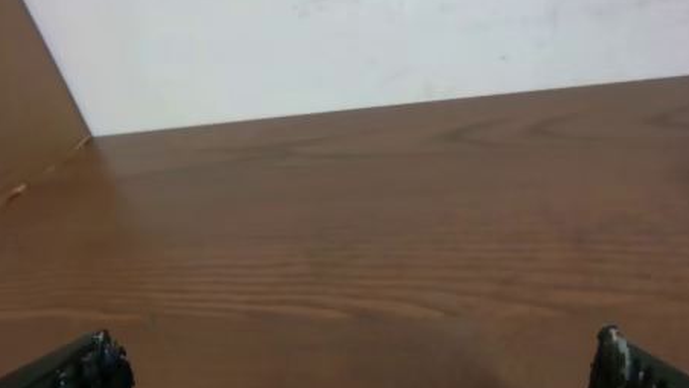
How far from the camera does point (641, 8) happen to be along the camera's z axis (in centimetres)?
50.9

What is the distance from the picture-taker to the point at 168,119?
2.267 ft

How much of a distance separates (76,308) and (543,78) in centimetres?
52.5

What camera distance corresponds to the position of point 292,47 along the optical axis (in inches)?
23.76

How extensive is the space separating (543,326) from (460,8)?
38.2cm

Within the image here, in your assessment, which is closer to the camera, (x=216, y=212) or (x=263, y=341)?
(x=263, y=341)

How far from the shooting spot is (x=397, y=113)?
1.946 ft

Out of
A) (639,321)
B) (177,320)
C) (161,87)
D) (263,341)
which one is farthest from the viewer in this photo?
(161,87)

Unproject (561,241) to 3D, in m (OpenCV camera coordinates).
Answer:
(0.156, 0.034, 0.347)

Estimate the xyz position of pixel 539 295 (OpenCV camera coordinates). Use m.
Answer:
(0.124, 0.065, 0.309)

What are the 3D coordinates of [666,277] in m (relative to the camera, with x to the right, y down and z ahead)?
(0.202, 0.052, 0.299)

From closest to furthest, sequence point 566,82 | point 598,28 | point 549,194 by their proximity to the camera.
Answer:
point 549,194, point 598,28, point 566,82

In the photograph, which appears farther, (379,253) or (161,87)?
(161,87)

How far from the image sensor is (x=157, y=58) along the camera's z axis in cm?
64.4

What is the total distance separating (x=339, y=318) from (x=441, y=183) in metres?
0.172

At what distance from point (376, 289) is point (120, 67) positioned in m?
0.505

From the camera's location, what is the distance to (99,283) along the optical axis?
16.38 inches

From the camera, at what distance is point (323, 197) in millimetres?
462

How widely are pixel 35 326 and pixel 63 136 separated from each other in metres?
0.373

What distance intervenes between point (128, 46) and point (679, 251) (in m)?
0.638

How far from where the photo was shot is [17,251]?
488 mm

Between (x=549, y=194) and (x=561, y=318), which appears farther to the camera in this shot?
(x=549, y=194)

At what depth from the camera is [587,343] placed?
0.273 meters
